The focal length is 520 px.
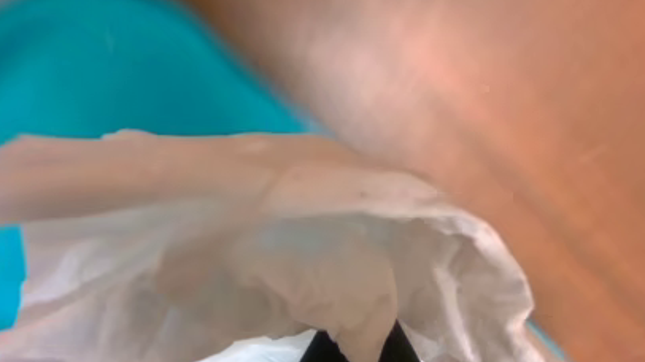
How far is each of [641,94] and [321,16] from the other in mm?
153

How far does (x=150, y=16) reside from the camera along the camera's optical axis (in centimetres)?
18.1

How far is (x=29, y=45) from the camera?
6.94 inches

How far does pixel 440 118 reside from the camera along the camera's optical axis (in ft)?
0.702

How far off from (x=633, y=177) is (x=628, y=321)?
0.086 m

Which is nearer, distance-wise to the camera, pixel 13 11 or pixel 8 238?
pixel 13 11

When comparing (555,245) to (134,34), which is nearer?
(134,34)

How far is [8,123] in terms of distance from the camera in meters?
0.185

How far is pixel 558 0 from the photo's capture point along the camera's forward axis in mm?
204

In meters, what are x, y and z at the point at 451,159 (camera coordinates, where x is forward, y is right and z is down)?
(0.221, 0.057, -0.009)

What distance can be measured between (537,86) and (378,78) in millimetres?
72

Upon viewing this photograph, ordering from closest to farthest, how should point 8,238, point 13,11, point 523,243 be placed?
point 13,11
point 8,238
point 523,243

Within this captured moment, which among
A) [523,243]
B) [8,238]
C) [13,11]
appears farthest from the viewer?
[523,243]

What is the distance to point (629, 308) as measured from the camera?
0.270m

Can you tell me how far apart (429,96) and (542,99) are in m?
0.053

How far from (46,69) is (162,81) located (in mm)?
38

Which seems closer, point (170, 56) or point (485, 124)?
point (170, 56)

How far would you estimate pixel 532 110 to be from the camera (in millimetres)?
220

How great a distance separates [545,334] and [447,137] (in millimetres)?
126

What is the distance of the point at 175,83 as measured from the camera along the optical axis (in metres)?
0.189

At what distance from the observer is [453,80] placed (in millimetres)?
209

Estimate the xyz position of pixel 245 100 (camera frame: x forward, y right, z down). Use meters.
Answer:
(0.197, -0.029, -0.031)

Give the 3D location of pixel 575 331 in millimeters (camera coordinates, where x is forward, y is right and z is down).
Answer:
(268, 135, 80)
